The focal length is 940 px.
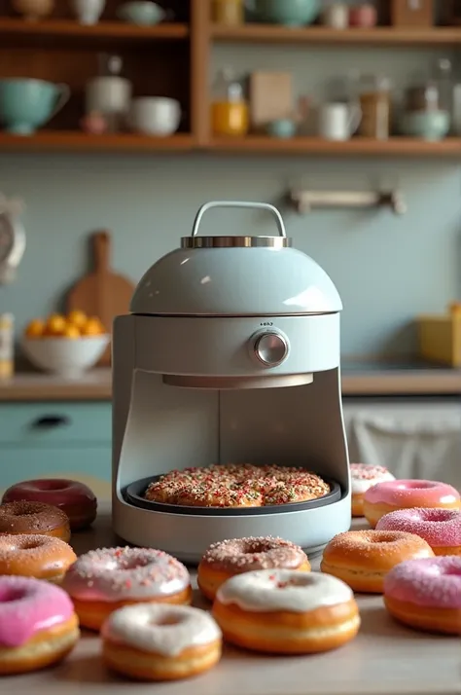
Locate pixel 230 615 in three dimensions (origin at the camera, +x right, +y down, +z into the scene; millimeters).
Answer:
(0, 261, 916)

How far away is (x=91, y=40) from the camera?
127 inches

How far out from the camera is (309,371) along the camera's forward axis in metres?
1.28

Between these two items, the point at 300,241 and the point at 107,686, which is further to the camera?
the point at 300,241

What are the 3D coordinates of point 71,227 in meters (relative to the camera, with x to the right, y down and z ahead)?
(-0.58, -0.44, 3.45)

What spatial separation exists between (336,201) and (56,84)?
109 cm

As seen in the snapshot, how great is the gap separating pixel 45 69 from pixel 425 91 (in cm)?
135

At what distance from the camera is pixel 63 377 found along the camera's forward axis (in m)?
3.03

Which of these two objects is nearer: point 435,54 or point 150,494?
point 150,494

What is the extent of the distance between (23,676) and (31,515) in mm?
422

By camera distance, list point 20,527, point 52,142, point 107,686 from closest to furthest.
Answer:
point 107,686
point 20,527
point 52,142

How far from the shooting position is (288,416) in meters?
1.49

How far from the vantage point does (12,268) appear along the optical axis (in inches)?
135

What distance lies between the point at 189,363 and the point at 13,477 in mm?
1760

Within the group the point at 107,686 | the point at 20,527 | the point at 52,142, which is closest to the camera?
the point at 107,686

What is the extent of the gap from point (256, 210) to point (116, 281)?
574 mm

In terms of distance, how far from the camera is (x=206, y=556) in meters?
1.07

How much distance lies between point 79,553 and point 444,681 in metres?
0.58

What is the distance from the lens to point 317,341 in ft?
4.21

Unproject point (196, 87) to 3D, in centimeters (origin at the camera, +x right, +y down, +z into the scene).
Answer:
(-11, -86, 312)

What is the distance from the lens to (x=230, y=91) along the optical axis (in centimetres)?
327

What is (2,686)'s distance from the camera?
2.73 feet
